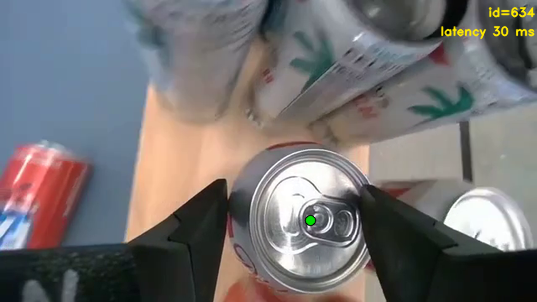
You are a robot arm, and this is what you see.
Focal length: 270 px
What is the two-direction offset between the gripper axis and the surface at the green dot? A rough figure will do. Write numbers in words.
right four millimetres / down two millimetres

